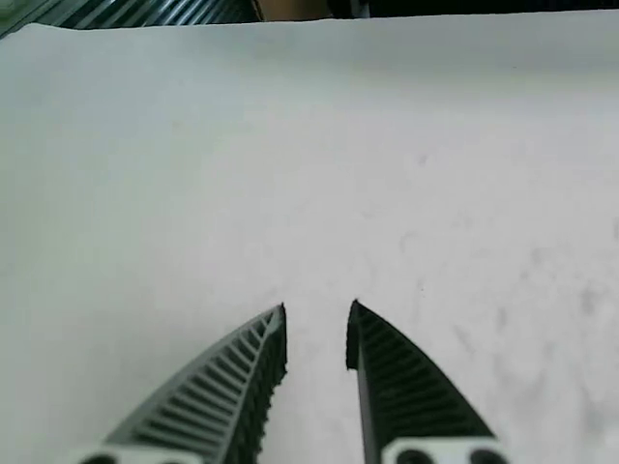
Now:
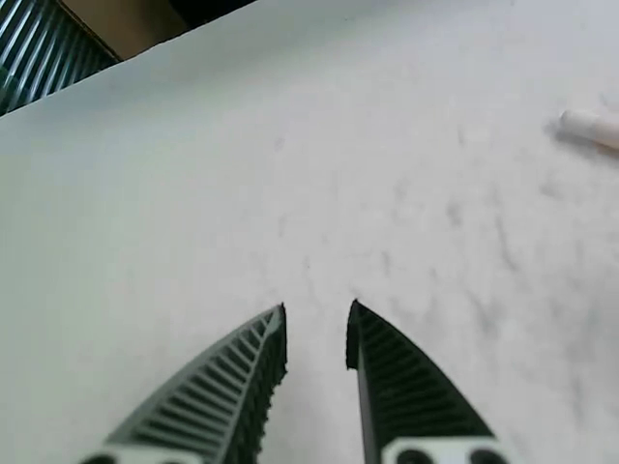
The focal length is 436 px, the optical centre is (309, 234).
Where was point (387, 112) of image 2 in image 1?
[547, 165]
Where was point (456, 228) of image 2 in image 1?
[588, 307]
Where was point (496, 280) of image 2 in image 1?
[615, 375]
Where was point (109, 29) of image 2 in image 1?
out of view
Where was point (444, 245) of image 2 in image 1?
[570, 318]
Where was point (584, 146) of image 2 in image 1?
out of view
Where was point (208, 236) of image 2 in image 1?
[323, 208]
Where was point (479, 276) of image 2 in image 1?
[598, 364]
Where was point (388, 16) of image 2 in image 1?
[575, 74]
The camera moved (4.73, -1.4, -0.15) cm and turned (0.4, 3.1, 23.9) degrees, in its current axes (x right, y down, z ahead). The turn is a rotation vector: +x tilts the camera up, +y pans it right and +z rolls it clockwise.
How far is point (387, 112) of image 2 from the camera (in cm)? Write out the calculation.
Same point in image 1: (547, 165)
Lens distortion: small
Without the rotation = (547, 165) rotated by (-0.4, -3.1, -23.9) degrees = (472, 86)
Shift in x = 472 - 387 = 85 px
Pixels from centre = 472 - 309 = 163 px
Depth = (focal length · move right - pixels from centre · move ahead) / shift = (436 · 4.73 - 163 · (-0.15)) / 85 = (2062.28 - (-24.45)) / 85 = 2086.73 / 85 = 24.5 cm
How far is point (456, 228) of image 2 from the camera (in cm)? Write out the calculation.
Same point in image 1: (588, 307)
Lens distortion: small
Without the rotation = (588, 307) rotated by (-0.4, -3.1, -23.9) degrees = (562, 197)
Shift in x = 562 - 456 = 106 px
Pixels from centre = 562 - 309 = 253 px
Depth = (focal length · move right - pixels from centre · move ahead) / shift = (436 · 4.73 - 253 · (-0.15)) / 106 = (2062.28 - (-37.95)) / 106 = 2100.23 / 106 = 19.8 cm
